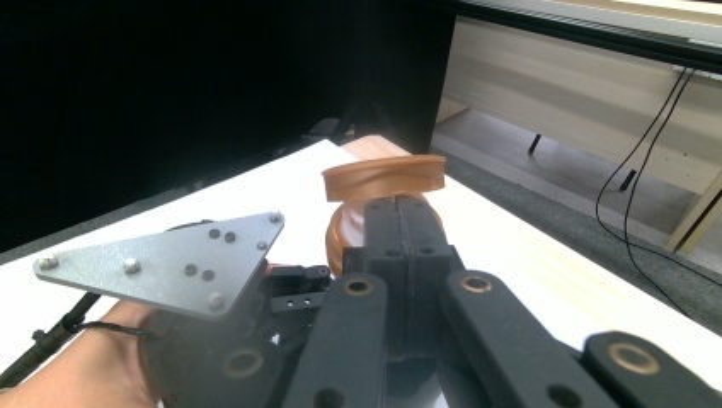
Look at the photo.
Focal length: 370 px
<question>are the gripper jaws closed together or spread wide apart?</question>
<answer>The jaws look closed together at their tips.</answer>
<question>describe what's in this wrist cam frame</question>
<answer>A dark gripper reaches over a white tabletop toward a round orange-brown object, with a hand at the lower left and a carpeted floor with cables at the right.</answer>
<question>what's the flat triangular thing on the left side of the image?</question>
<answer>silver metal plate with bolts</answer>
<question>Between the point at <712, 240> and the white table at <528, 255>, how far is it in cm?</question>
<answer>about 140.8 centimeters</answer>
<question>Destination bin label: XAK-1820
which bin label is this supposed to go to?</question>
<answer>It should go to the bin labelled XAK-1820.</answer>
